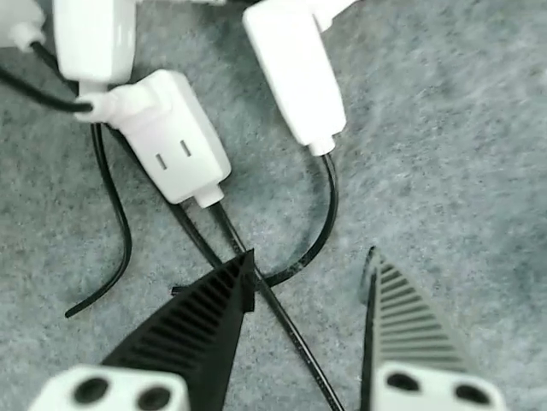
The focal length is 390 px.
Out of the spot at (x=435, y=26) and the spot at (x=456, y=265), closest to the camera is the spot at (x=435, y=26).
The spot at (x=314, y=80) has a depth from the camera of 13 cm.
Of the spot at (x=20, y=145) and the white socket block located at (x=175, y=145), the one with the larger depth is the spot at (x=20, y=145).
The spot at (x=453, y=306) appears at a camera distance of 17 cm.
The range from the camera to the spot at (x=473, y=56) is 15 cm.
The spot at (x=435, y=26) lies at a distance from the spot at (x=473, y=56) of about 2 cm.
